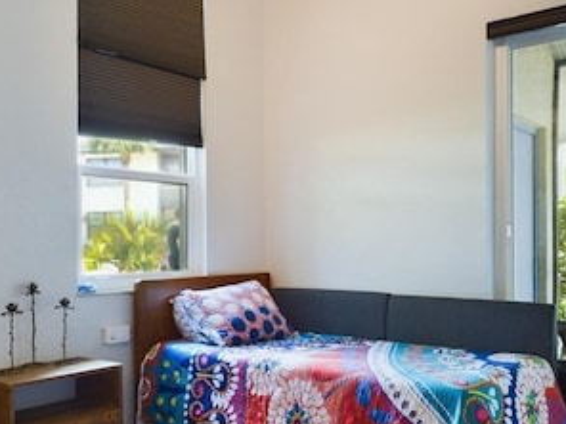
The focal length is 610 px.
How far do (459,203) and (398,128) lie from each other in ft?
1.96

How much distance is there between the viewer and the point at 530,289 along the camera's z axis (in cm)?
329

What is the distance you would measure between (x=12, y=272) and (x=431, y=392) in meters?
1.96

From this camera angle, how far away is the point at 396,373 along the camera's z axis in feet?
8.43

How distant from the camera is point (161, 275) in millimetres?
3636

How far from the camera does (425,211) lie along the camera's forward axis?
3.52 metres

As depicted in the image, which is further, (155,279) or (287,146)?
(287,146)

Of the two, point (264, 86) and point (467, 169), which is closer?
point (467, 169)

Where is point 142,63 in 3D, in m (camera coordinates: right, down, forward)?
(-0.80, -0.85, 3.53)

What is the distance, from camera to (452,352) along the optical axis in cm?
303

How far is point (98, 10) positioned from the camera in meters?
3.32

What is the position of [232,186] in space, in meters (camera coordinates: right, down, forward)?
(-0.33, -0.17, 4.02)

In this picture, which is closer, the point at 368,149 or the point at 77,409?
the point at 77,409

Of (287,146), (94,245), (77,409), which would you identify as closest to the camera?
(77,409)

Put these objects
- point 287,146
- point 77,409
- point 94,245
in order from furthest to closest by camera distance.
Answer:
point 287,146, point 94,245, point 77,409

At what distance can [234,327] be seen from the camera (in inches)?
131

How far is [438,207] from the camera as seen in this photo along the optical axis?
11.4 ft

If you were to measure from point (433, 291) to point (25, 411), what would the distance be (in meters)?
2.18

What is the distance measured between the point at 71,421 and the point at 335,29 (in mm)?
2744

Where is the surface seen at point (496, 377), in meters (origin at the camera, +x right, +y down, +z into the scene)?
(0.89, 0.69, 2.54)

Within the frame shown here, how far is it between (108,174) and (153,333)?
3.01 feet

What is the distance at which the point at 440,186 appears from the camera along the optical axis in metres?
3.45

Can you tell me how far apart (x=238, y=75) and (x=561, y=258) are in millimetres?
2304
